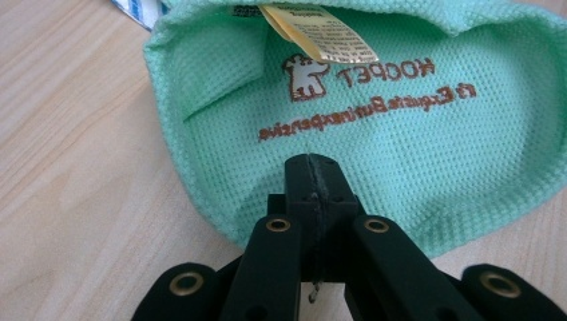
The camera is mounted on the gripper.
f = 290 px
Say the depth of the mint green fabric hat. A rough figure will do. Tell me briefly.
The mint green fabric hat sits 12 cm from the camera.
